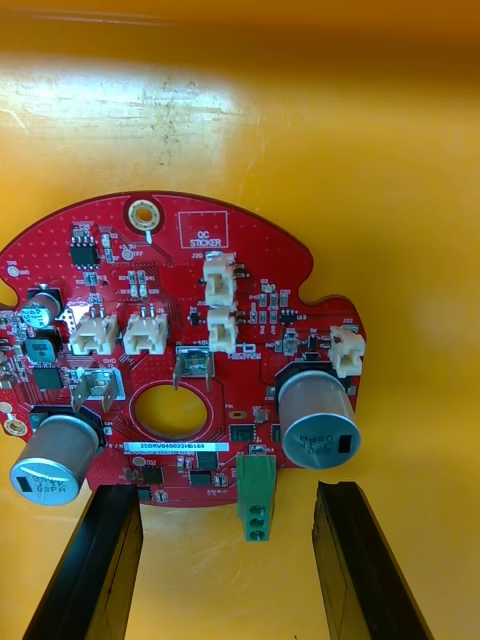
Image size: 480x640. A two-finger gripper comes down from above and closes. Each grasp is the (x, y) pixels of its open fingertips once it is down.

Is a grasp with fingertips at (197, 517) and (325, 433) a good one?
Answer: No

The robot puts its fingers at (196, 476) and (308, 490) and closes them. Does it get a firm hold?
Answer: Yes

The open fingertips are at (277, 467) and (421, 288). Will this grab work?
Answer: Yes

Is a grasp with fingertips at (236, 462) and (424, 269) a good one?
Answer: Yes

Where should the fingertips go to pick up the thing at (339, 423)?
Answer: [[207, 378], [427, 389]]

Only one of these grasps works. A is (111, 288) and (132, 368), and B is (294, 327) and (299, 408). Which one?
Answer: A

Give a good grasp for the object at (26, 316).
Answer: [[105, 283], [127, 373]]

